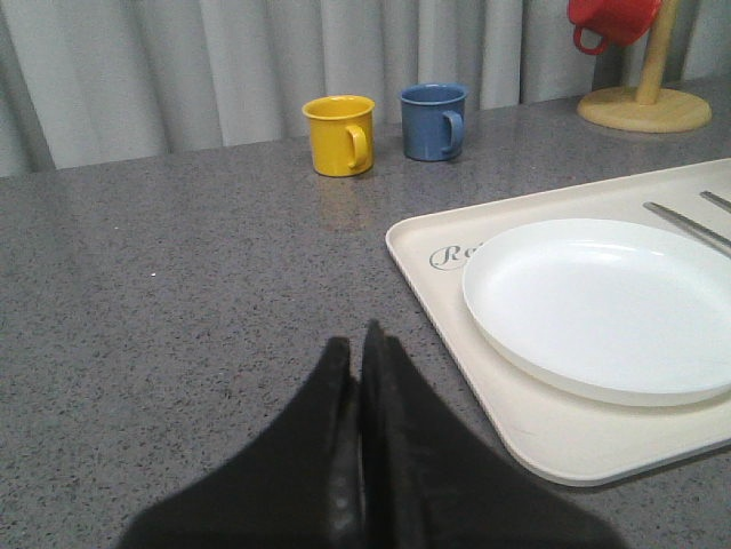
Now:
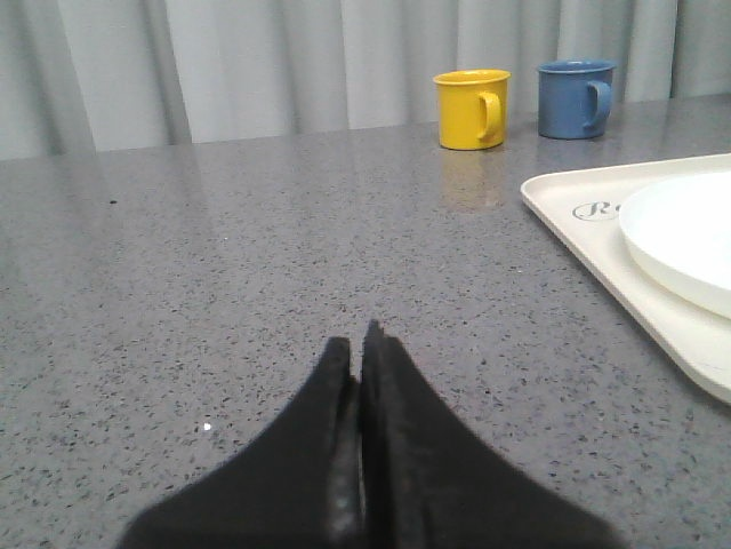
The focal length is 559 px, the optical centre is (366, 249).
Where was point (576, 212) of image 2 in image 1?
[432, 259]
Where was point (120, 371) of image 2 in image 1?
[17, 495]
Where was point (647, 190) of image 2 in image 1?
[487, 245]
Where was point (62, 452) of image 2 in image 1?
out of view
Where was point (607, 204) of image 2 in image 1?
[458, 248]
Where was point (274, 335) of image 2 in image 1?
[164, 436]
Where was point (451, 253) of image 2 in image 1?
[325, 317]
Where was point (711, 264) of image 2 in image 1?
[533, 320]
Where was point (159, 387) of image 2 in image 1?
[58, 510]
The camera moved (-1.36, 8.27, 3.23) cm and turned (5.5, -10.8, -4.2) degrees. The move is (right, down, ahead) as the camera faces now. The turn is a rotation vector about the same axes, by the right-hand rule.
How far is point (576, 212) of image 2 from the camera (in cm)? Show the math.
Same point in image 1: (432, 259)
Lens distortion: small
Without the rotation = (432, 259) rotated by (-5.5, 10.8, 4.2) degrees = (540, 324)
Disparity in y = 324 - 212 = 112 px
Pixels from centre = 324 - 249 = 75 px
Depth = (focal length · move down - pixels from centre · move ahead) / disparity = (559 · 8.27 - 75 · 3.23) / 112 = (4622.93 - 242.25) / 112 = 4380.68 / 112 = 39.1 cm
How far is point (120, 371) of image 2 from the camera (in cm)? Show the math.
Same point in image 1: (17, 495)
Lens distortion: small
Without the rotation = (17, 495) rotated by (-5.5, 10.8, 4.2) degrees = (121, 513)
Disparity in y = 513 - 371 = 142 px
Pixels from centre = 513 - 249 = 264 px
Depth = (focal length · move down - pixels from centre · move ahead) / disparity = (559 · 8.27 - 264 · 3.23) / 142 = (4622.93 - 852.72) / 142 = 3770.21 / 142 = 26.6 cm
